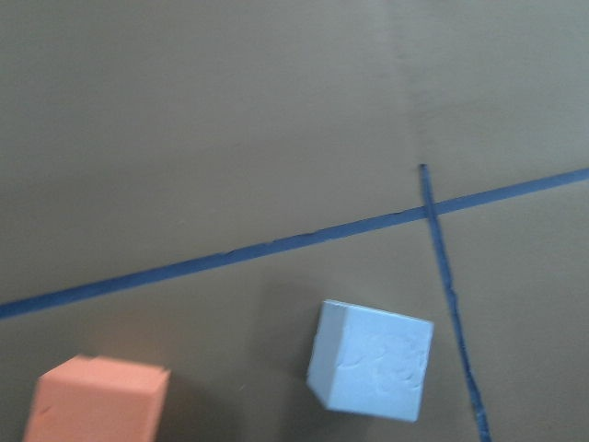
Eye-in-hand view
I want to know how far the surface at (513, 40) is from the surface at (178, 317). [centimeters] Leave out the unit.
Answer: 36.2
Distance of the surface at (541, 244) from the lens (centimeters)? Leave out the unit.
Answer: 36.0
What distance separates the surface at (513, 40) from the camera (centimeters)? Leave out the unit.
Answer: 37.3
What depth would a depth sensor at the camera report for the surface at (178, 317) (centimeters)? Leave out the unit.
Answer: 30.4
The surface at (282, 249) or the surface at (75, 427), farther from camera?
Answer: surface at (282, 249)
